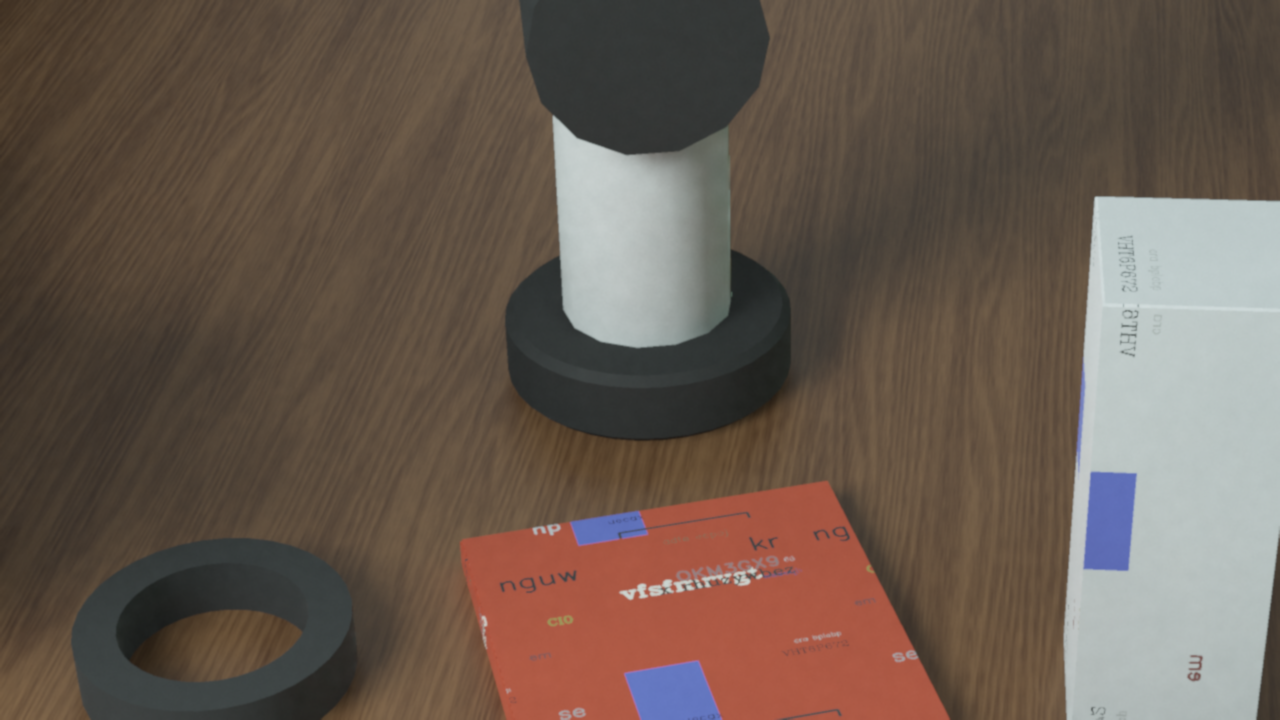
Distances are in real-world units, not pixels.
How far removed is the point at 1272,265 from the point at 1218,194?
46.8 cm

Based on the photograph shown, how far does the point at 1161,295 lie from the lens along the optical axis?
87.8cm

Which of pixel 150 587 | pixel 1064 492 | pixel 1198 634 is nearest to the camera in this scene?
pixel 1198 634

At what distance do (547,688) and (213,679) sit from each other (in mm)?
138

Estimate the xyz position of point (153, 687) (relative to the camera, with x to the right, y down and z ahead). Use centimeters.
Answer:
(-18.6, 12.5, 100.0)

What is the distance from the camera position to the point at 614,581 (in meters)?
1.066

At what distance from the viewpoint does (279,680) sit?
39.43 inches

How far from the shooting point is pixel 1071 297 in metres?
1.268

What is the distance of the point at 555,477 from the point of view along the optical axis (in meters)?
1.153

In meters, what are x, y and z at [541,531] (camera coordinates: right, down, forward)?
(-0.041, 0.072, 1.097)

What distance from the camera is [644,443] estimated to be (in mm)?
1173

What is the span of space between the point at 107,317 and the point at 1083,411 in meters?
0.532

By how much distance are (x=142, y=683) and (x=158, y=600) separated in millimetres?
66

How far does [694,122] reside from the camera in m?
1.099

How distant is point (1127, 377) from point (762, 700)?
8.07 inches

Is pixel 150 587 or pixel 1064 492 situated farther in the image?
pixel 1064 492

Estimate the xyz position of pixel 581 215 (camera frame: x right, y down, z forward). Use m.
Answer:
(-0.026, -0.064, 1.154)

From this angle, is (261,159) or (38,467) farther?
(261,159)

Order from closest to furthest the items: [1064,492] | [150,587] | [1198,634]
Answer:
[1198,634]
[150,587]
[1064,492]

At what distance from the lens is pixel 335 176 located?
4.583 feet

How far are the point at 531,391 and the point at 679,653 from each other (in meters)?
0.203

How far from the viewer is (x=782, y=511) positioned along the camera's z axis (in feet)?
3.620
